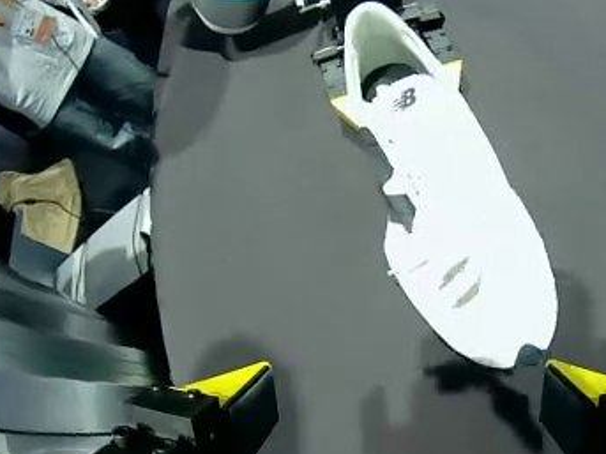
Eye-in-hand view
distance between the surface at [306, 412] and the surface at [463, 179]: 9.0 in
closer: the surface at [463, 179] or the surface at [356, 246]: the surface at [463, 179]
farther one between the surface at [189, 219] and the surface at [350, 242]: the surface at [189, 219]
the surface at [253, 131] minus the surface at [306, 4] depth: 2.8 in
direct distance the surface at [350, 242]–the surface at [253, 131]: 7.7 in
the surface at [306, 412] depth estimate: 11.6 in
d(the surface at [306, 4], the surface at [356, 246]): 10.6 in
